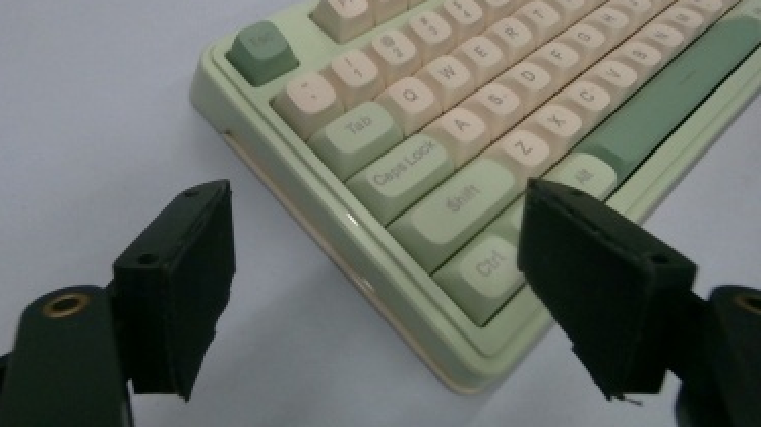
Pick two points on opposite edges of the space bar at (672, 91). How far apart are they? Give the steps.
Actual span ≈ 1.7 cm
Edge pixels: (656, 75), (691, 110)
Apparent span = √((691 - 656)² + (110 - 75)²) = 49 px
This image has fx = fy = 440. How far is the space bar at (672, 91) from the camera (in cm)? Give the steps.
Depth = focal length × actual span / apparent span = 440 × 1.7 / 49 = 15.3 cm
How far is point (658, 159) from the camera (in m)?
0.149
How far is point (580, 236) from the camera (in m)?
0.076
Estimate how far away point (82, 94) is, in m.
0.184
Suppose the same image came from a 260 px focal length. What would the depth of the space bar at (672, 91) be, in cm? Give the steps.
Depth = focal length × actual span / apparent span = 260 × 1.7 / 49 = 9.0 cm
